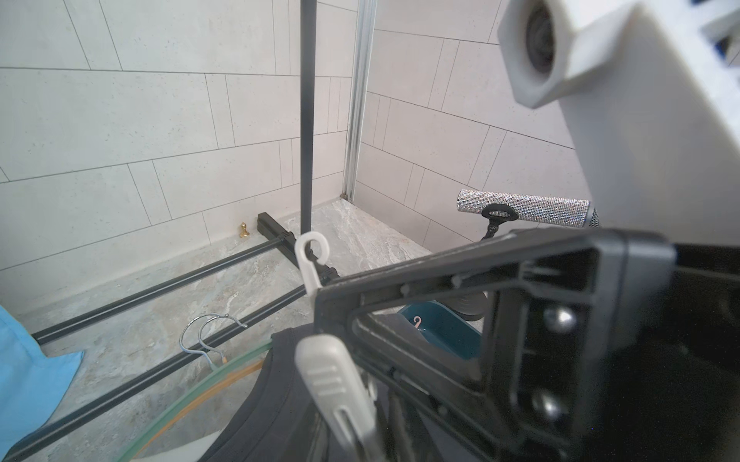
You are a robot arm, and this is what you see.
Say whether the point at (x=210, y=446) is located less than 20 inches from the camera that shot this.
Yes.
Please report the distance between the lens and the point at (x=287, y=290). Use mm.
518 millimeters.
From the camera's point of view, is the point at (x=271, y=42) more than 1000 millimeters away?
No.
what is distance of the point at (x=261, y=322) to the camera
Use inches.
Approximately 17.9 inches.
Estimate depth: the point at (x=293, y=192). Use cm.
The depth is 72.7 centimeters.
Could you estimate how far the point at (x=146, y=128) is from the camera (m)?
0.442 meters from the camera.
